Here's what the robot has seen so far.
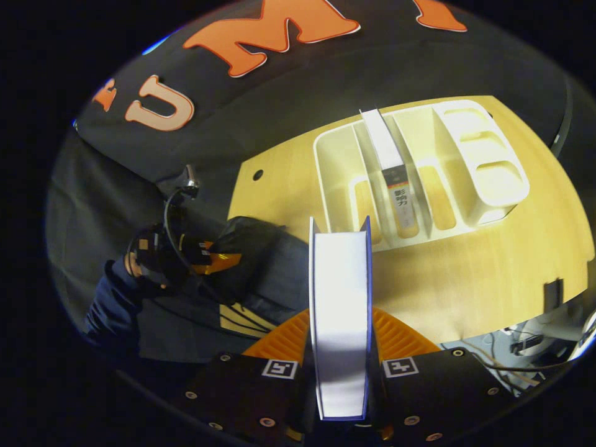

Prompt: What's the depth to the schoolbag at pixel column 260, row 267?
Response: approximately 52.2 centimetres

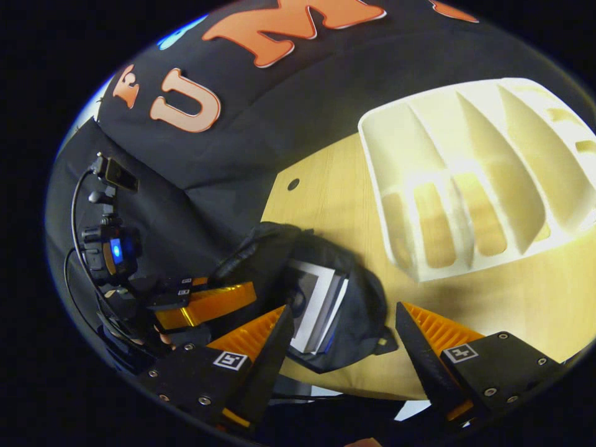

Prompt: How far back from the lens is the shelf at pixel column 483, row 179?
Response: approximately 21.7 centimetres

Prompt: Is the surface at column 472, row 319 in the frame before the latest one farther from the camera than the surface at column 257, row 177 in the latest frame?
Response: no

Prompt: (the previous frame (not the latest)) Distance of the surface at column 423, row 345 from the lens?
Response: approximately 6.8 centimetres

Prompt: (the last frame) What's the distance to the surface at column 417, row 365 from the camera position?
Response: approximately 6.6 centimetres

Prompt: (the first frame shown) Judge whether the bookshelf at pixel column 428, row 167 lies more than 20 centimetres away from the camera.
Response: yes

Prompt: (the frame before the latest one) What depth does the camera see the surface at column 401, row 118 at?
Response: approximately 29.2 centimetres

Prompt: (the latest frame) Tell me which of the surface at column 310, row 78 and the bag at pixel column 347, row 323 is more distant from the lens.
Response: the surface at column 310, row 78

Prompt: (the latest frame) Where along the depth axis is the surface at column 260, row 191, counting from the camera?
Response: approximately 95.2 centimetres

